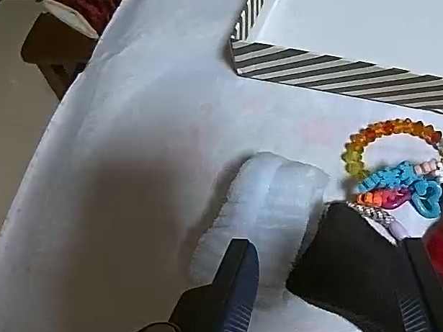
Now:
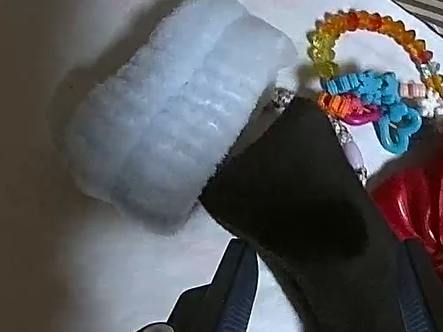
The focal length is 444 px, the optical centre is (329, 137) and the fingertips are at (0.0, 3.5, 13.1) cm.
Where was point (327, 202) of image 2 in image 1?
[376, 266]
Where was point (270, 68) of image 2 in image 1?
[310, 190]
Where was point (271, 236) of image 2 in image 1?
[347, 301]
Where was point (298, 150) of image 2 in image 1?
[342, 237]
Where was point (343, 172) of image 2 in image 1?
[378, 242]
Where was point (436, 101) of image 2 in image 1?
out of view
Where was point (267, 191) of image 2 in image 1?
[332, 271]
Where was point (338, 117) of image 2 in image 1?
[377, 207]
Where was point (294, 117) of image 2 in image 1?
[331, 217]
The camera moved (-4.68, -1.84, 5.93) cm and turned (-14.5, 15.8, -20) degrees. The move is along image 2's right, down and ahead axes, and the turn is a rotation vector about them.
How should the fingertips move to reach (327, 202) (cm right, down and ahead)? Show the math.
In image 1: (376, 266)
Lens distortion: small
Without the rotation = (376, 266) rotated by (14.5, -15.8, 20) degrees = (228, 140)
Disparity in x = 228 - 327 = -99 px
Pixels from centre = 228 - 329 = -101 px
Depth = (focal length * move right - pixels from centre * move ahead) / disparity = (444 * (-4.68) - (-101) * 5.93) / (-99) = (-2077.92 - (-598.93)) / (-99) = -1478.99 / (-99) = 14.9 cm
Right of the camera = (x - centre x) * depth / focal length = (327 - 329) * 14.9 / 444 = -0.1 cm
Down from the camera = (y - centre y) * depth / focal length = (202 - 137) * 14.9 / 444 = 2.2 cm
Offset = (right, down, depth) - fingertips = (-0.1, 2.2, 14.9) - (0.0, 3.5, 13.1) = (-0.1, -1.3, 1.8) cm
Is that point where the fingertips would close? no
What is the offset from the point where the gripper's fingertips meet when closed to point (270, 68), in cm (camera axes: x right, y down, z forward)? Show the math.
In image 1: (310, 190)
Lens distortion: small
Without the rotation = (310, 190) rotated by (14.5, -15.8, 20) degrees = (186, 46)
Disparity in x = 186 - 270 = -84 px
Pixels from centre = 186 - 329 = -143 px
Depth = (focal length * move right - pixels from centre * move ahead) / disparity = (444 * (-4.68) - (-143) * 5.93) / (-84) = (-2077.92 - (-847.99)) / (-84) = -1229.93 / (-84) = 14.6 cm
Right of the camera = (x - centre x) * depth / focal length = (270 - 329) * 14.6 / 444 = -1.9 cm
Down from the camera = (y - centre y) * depth / focal length = (68 - 137) * 14.6 / 444 = -2.3 cm
Offset = (right, down, depth) - fingertips = (-1.9, -2.3, 14.6) - (0.0, 3.5, 13.1) = (-1.9, -5.8, 1.5) cm
Is that point where the fingertips would close? no
